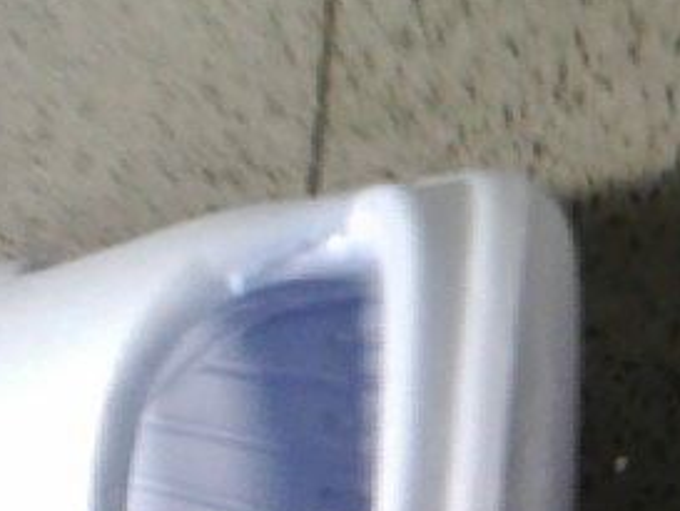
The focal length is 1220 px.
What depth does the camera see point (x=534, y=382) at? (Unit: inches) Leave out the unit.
3.3

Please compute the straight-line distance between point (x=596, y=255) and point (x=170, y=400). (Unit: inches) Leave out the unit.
2.6

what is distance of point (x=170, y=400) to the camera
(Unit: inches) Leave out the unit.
5.9

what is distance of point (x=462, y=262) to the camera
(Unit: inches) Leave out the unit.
3.5

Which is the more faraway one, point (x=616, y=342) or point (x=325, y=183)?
point (x=325, y=183)

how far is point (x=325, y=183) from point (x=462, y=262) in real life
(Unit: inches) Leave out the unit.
5.2

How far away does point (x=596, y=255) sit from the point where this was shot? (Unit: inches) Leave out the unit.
6.9

